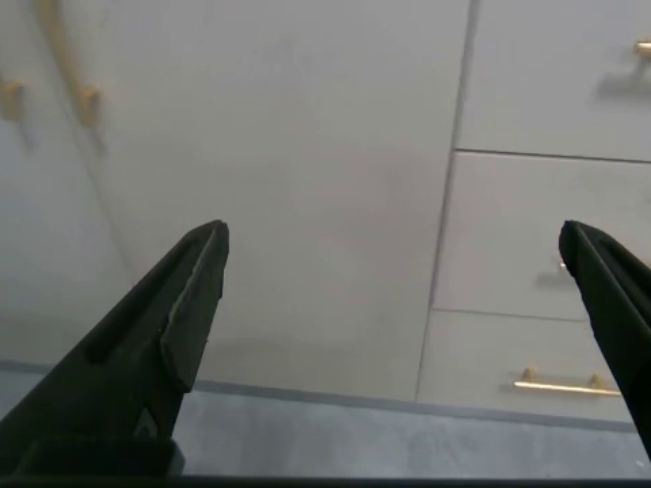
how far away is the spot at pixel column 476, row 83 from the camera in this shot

about 36.0cm

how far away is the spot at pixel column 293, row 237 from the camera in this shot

about 49.7cm

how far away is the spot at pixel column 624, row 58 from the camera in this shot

about 33.0cm

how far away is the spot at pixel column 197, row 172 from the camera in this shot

about 47.1cm

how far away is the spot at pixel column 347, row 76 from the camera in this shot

about 37.8cm

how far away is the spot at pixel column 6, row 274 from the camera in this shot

about 63.6cm

